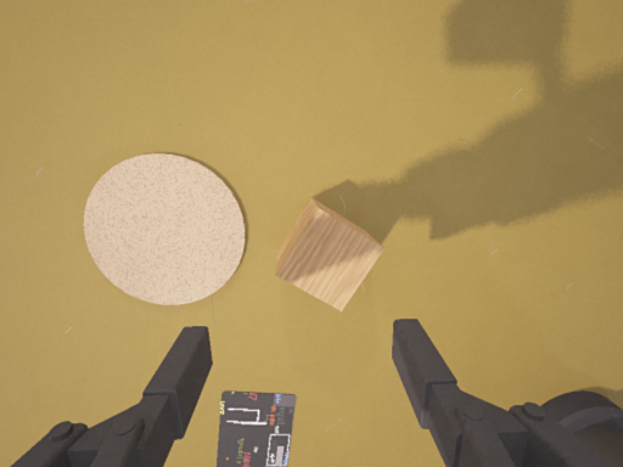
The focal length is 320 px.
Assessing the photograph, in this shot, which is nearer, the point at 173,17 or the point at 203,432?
the point at 173,17

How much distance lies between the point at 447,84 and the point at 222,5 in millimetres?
137

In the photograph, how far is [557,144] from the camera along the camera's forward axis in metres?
0.211

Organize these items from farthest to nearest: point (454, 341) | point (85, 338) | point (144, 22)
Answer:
point (454, 341), point (85, 338), point (144, 22)

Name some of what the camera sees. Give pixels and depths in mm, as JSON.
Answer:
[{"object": "coaster", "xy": [164, 229], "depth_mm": 199}, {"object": "block", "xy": [326, 254], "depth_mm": 171}, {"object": "card", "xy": [254, 429], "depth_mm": 242}]

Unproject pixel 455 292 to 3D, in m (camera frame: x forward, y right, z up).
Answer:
(0.230, 0.102, -0.042)

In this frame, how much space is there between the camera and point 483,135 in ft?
0.675

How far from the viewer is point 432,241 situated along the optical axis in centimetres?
22.0

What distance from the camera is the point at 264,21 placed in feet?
0.594

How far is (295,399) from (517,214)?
204 millimetres

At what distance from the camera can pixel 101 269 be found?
20.2cm

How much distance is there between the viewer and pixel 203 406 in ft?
0.771

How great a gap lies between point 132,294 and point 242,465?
6.19 inches

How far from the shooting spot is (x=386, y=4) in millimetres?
184

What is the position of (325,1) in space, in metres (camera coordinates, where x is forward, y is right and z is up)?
(0.181, 0.008, 0.129)

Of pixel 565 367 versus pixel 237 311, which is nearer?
pixel 237 311

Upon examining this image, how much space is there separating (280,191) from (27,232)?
0.510 ft

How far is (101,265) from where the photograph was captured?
20.1 centimetres
